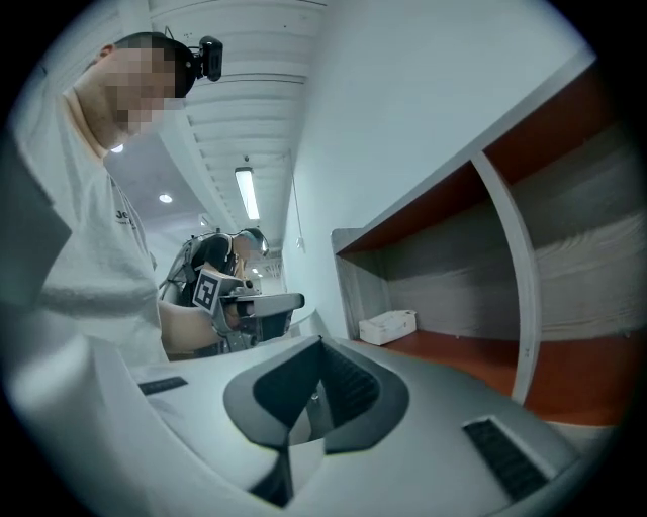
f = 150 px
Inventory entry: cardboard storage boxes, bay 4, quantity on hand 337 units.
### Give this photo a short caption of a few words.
Two people working beside a shelving unit

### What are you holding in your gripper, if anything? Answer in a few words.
Nothing

### If I'm looking through this camera, how far away is the pack seen at (387, 324)?
0.265 m

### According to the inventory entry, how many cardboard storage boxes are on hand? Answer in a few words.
337 units

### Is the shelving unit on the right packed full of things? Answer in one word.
No

